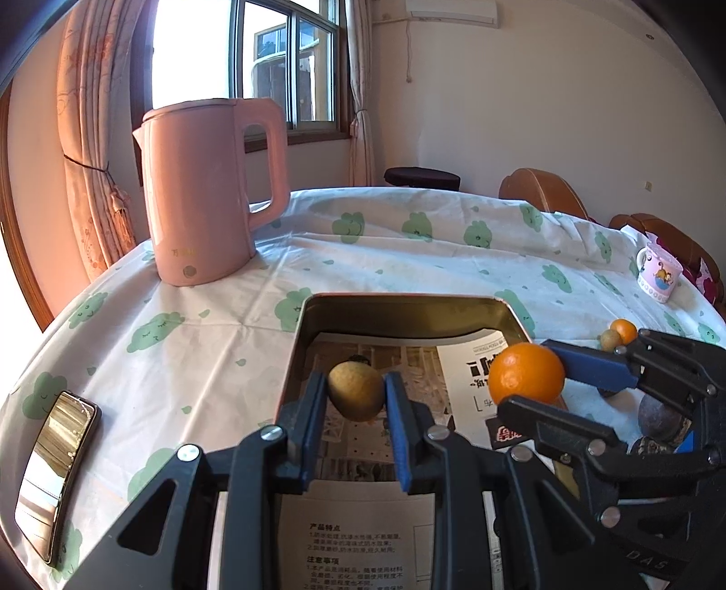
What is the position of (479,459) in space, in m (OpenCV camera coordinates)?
(0.038, 0.045, 0.069)

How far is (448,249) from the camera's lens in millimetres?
348

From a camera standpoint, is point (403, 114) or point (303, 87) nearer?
point (303, 87)

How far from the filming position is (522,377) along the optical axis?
100 mm

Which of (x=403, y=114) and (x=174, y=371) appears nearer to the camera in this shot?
(x=174, y=371)

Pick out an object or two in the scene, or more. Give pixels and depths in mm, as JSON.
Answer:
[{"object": "yellowish fruit", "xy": [355, 391], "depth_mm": 107}]

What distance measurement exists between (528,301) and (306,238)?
11.22 inches

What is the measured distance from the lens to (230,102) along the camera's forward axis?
0.710 ft

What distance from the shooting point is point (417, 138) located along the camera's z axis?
208.6cm

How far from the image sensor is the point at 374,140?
7.024ft

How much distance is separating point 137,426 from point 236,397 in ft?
0.28

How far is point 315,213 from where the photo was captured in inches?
14.69

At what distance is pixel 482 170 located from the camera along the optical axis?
2.04m

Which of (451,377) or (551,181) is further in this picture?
(551,181)

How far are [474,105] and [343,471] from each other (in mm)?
2632

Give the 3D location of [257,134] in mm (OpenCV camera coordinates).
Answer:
(-505, -910, 1161)

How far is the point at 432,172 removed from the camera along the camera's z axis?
200.7 centimetres

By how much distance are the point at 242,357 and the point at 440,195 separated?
36.1 cm
